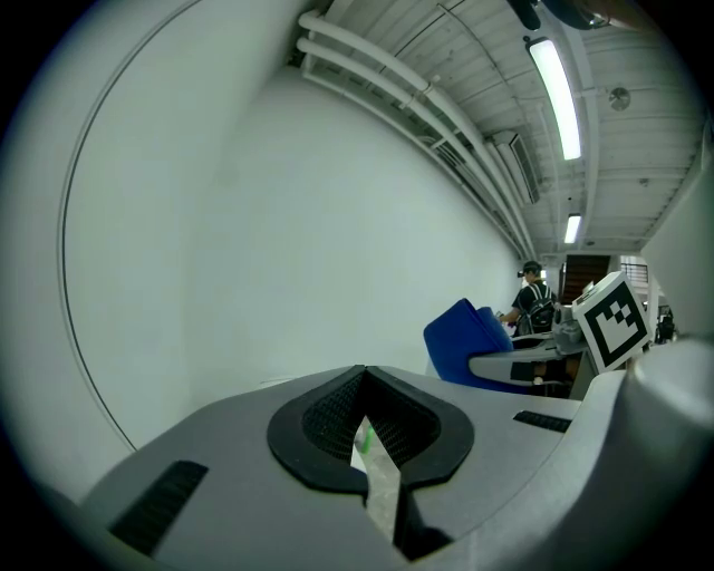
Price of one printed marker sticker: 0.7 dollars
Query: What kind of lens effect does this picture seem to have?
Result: Fisheye distortion with dark corners
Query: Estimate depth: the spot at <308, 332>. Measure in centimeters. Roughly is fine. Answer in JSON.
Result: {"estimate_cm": 101}
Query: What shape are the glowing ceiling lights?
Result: Long and rectangular
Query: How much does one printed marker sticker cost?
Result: One printed marker sticker costs 0.7 dollars.
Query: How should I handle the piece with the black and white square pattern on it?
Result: Hold it by its edges and keep the printed pattern clean and unscratched.
